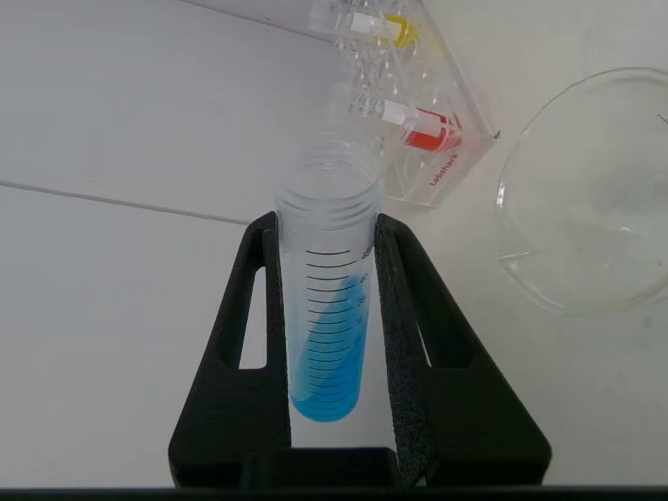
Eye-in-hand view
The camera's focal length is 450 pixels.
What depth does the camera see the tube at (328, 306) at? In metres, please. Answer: 0.14 m
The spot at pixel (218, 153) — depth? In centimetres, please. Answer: 48 cm
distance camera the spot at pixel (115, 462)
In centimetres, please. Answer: 28 cm
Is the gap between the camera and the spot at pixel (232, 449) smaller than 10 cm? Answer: yes
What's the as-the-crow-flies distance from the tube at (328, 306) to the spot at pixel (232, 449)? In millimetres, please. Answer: 77 mm
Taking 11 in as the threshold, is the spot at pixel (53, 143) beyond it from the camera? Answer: yes
